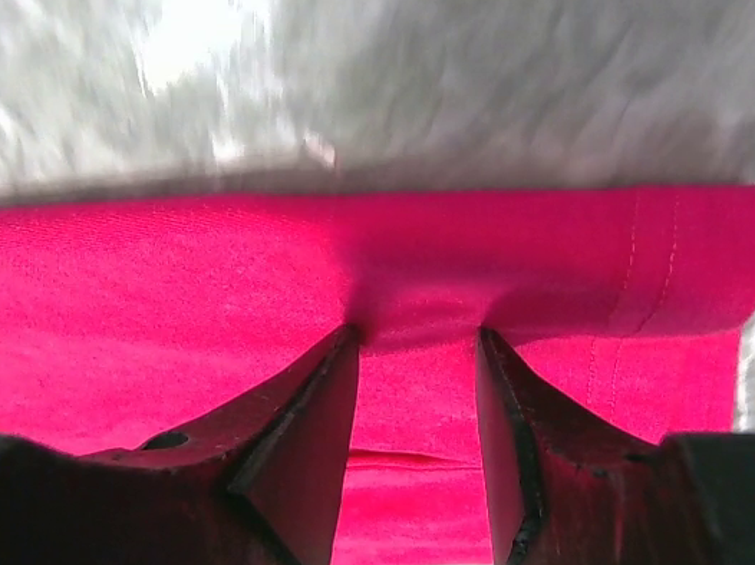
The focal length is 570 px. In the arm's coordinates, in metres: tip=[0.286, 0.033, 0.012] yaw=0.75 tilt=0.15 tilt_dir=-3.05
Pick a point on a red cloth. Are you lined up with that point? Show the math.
Red cloth: pixel (125, 317)
Going straight down, the gripper lands at: (415, 333)
Offset right in the picture ≈ -0.079 m
Offset up in the picture ≈ 0.001 m
Picture right, in the arm's axes = (cos(yaw), sin(yaw)) = (cos(0.75), sin(0.75)) = (0.732, 0.682)
Picture up, in the arm's axes = (-sin(yaw), cos(yaw)) = (-0.682, 0.732)
Move = offset right * picture right + offset up * picture up = -0.079 * (0.732, 0.682) + 0.001 * (-0.682, 0.732) = (-0.059, -0.053) m
New position = tip + move = (0.286, 0.033) + (-0.059, -0.053) = (0.227, -0.020) m
Distance to move = sqrt((-0.059)^2 + (-0.053)^2) = 0.079 m
Lined up (within 0.02 m)? 0.079 >= 0.02, so no
